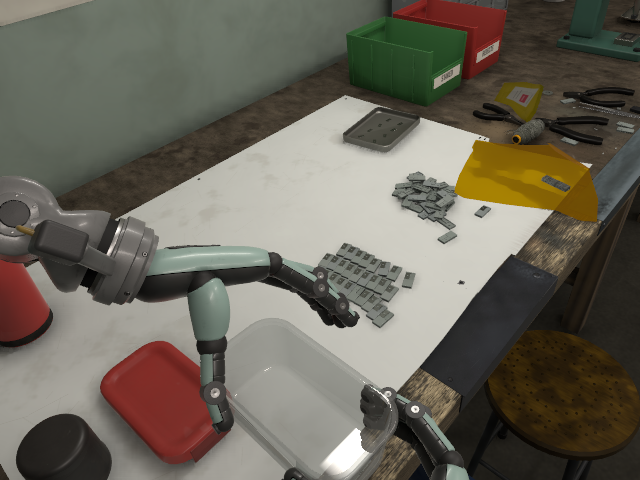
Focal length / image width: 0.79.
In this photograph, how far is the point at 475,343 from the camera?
2.093 feet

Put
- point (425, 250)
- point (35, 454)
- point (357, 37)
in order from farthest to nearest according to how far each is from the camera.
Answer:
point (357, 37)
point (425, 250)
point (35, 454)

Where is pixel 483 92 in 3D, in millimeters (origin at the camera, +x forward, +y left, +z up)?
(1181, -379, 342)

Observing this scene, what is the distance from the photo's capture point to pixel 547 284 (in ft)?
2.315

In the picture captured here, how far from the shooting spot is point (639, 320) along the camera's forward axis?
62.02 inches

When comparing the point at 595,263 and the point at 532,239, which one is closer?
the point at 532,239

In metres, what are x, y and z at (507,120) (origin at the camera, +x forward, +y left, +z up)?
(1.057, -0.389, 0.248)

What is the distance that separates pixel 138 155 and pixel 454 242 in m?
0.687

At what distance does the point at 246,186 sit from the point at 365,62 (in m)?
0.469

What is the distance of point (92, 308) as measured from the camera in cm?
73.2

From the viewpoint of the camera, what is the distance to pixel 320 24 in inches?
51.72

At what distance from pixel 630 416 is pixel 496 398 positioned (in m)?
0.222

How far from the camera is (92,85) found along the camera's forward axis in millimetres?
951

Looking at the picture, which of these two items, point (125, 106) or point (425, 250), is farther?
point (125, 106)

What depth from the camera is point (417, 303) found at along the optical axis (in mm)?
693

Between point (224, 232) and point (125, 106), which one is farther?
point (125, 106)

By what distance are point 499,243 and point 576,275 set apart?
83.4cm

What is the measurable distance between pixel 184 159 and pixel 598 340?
1.301 meters

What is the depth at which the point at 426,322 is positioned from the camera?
0.666 meters

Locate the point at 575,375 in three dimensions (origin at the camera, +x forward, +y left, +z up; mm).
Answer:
(955, -479, -254)

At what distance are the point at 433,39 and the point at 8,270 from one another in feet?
3.311

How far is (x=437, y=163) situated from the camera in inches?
37.77

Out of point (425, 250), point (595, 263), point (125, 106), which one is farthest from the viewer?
point (595, 263)
